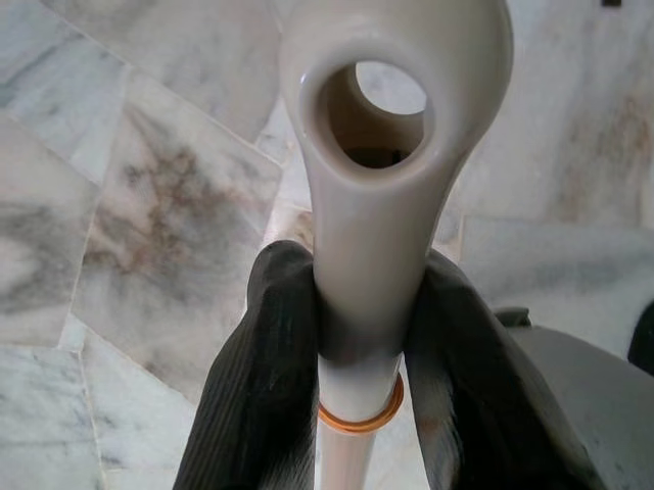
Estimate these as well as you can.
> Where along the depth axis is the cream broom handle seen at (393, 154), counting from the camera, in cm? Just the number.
6.6
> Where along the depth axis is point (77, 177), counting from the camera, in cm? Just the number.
75.2
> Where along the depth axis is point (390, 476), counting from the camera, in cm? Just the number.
65.1
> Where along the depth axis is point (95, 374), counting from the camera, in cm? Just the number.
75.4
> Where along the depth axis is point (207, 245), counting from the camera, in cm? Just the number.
70.4
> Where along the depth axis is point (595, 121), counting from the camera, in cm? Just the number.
60.6
